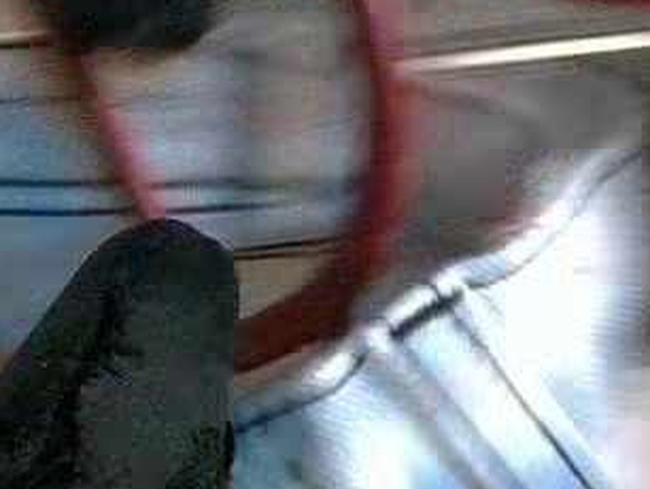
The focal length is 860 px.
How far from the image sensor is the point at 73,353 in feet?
0.237

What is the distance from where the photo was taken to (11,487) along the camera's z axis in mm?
65

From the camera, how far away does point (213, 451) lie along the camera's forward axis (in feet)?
0.282

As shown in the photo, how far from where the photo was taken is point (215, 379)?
8.9 cm

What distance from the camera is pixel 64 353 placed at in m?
0.072

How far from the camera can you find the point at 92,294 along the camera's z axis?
79 mm

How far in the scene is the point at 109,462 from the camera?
0.072 m

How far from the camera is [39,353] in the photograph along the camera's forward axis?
0.074 meters

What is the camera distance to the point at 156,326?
8.1 cm
